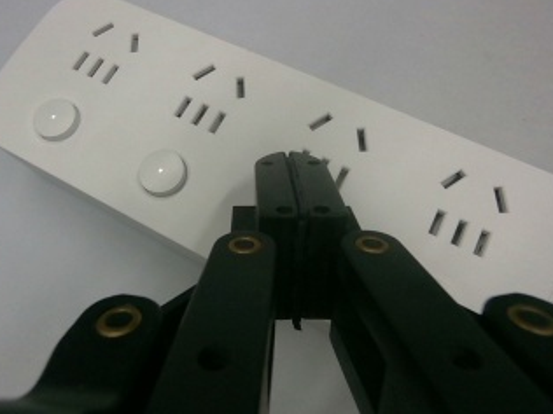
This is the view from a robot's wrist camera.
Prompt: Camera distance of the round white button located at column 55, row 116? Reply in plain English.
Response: The round white button located at column 55, row 116 has a depth from the camera of 12.5 centimetres.

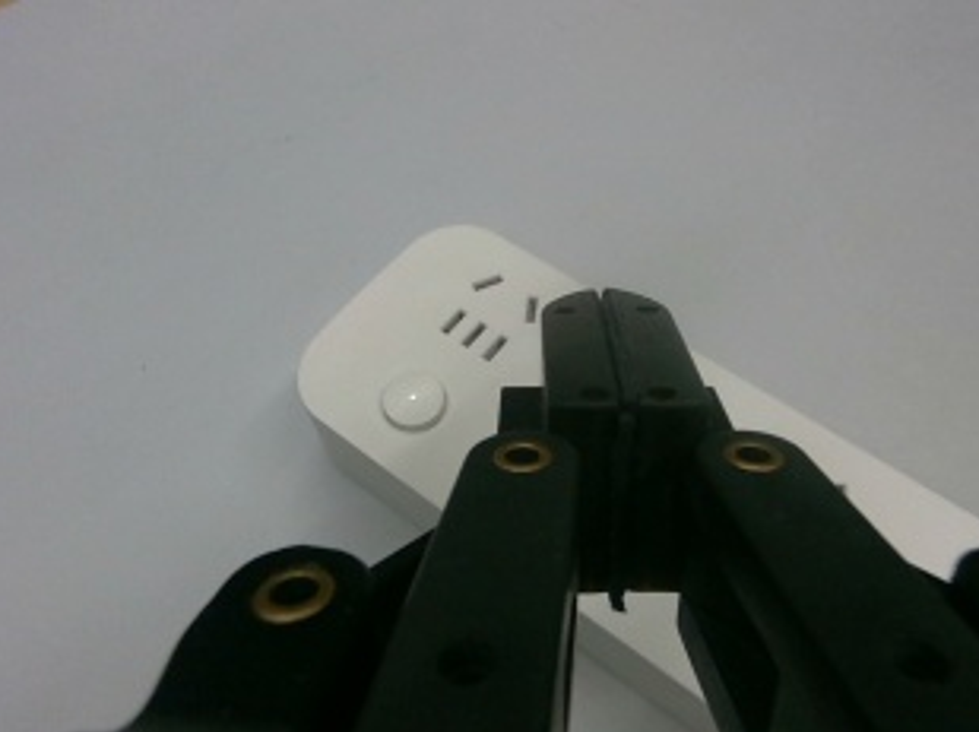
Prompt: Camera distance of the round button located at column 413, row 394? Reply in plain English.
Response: The round button located at column 413, row 394 has a depth from the camera of 16.0 centimetres.

